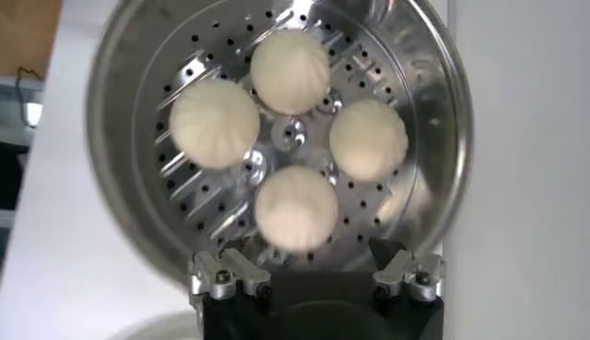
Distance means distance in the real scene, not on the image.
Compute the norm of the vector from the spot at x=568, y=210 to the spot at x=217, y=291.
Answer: 652 millimetres
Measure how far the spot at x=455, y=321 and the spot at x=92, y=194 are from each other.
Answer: 557 millimetres
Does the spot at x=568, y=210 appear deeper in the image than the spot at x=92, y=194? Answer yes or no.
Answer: yes
